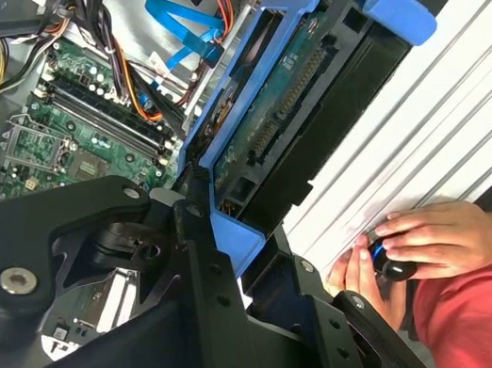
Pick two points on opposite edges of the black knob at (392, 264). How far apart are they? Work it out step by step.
True span ≈ 6.1 cm
Endpoints: (372, 245), (407, 278)
Span in the image = √((407 − 372)² + (278 − 245)²) = 48 px
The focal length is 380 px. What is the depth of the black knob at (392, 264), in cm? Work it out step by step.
Distance from the camera = focal length × true span / span in the image = 380 × 6.1 / 48 = 48.3 cm
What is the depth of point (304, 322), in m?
0.102
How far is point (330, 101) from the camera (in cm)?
10.9
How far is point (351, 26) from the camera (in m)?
0.103
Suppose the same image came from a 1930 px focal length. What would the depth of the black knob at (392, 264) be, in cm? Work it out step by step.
Distance from the camera = focal length × true span / span in the image = 1930 × 6.1 / 48 = 245.3 cm
